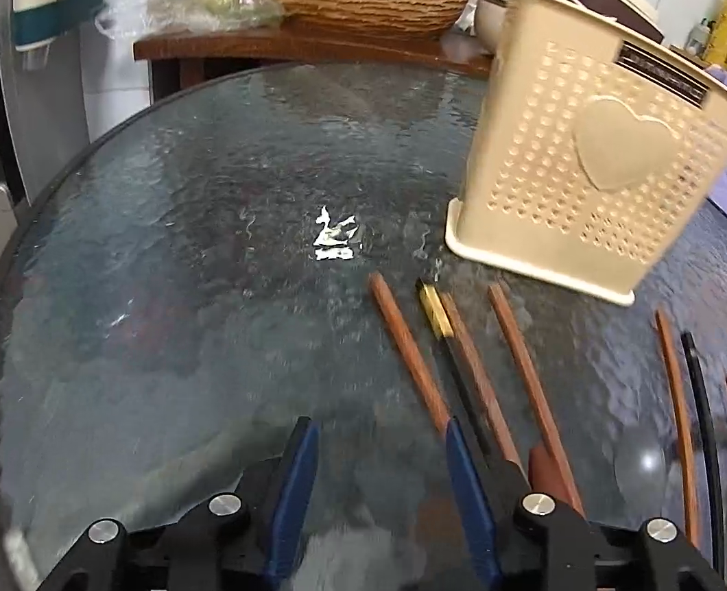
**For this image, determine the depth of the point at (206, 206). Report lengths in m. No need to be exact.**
0.25 m.

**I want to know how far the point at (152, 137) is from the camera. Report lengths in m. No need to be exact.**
0.31 m.

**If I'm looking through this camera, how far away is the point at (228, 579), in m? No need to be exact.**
0.06 m.

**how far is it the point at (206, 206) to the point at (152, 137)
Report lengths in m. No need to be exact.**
0.13 m.

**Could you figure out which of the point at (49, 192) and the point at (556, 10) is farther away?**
The point at (49, 192).

